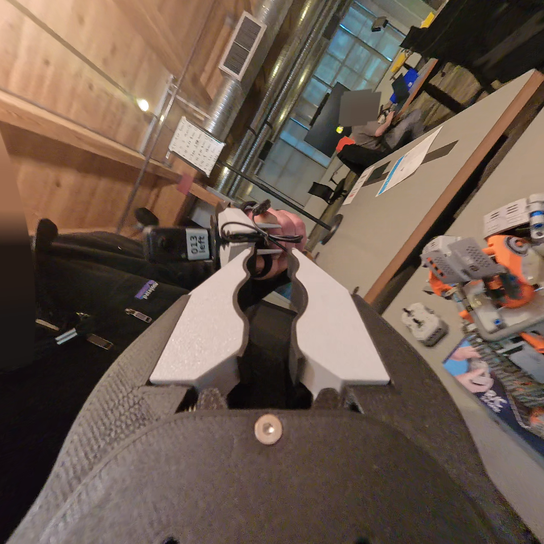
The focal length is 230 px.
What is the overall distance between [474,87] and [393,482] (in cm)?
438.0

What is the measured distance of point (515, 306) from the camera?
0.730 ft

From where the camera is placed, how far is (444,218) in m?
0.67

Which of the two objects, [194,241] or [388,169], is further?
[388,169]

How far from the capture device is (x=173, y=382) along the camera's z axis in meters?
0.06

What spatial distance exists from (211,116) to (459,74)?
3.94 meters

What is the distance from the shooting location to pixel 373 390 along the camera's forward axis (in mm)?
61

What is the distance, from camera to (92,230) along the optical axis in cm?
327.5

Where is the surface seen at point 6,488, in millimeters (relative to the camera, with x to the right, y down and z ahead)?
(-184, 150, 158)

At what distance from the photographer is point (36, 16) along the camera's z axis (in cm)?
163.0

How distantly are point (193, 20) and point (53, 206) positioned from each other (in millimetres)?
2852

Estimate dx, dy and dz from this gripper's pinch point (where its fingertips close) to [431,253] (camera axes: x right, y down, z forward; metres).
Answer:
(0.167, -0.005, 0.088)

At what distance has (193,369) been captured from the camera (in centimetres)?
6.5

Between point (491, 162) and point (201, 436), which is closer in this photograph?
point (201, 436)

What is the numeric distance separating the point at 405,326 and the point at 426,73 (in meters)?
3.29

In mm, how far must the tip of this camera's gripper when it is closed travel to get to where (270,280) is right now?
212

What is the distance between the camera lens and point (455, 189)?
61.8 cm

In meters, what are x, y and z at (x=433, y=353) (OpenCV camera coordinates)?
(0.337, 0.170, 0.477)

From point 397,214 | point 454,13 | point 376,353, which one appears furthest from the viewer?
point 454,13

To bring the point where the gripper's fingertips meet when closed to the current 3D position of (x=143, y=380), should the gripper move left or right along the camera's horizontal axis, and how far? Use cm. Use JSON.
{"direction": "left", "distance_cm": 3.6}

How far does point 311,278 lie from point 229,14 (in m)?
4.98

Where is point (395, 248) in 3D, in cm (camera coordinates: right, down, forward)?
(37.3, -7.2, 68.9)

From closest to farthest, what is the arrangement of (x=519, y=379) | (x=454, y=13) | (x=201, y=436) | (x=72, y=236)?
(x=201, y=436) < (x=519, y=379) < (x=72, y=236) < (x=454, y=13)

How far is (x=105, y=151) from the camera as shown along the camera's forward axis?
7.650ft

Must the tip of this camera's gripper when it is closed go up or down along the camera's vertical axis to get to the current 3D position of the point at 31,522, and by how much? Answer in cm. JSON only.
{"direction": "down", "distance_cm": 5.9}

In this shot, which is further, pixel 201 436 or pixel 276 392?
pixel 276 392

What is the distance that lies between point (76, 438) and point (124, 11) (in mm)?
3447
